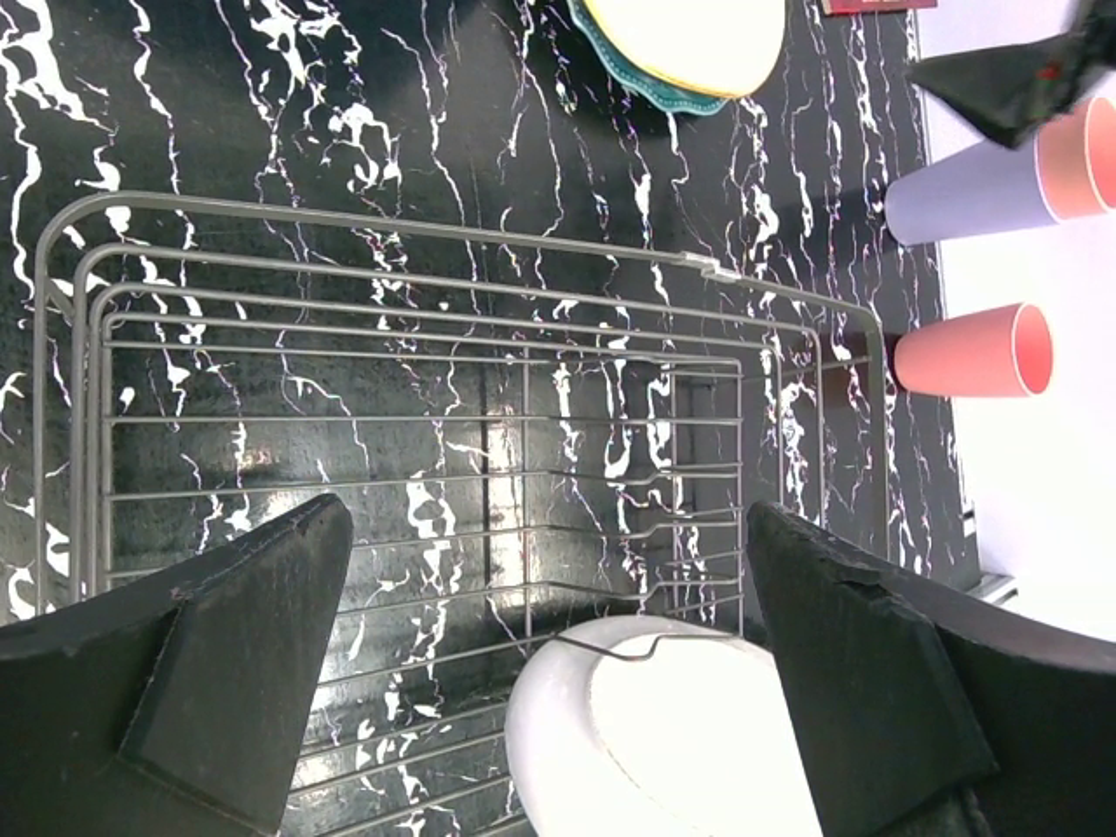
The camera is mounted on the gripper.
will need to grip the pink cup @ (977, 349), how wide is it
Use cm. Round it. 7 centimeters.
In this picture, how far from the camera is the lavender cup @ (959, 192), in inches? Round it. 22 inches.
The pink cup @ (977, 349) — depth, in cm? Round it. 55 centimeters.
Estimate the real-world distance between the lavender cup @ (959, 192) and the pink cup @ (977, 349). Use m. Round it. 0.13 meters.
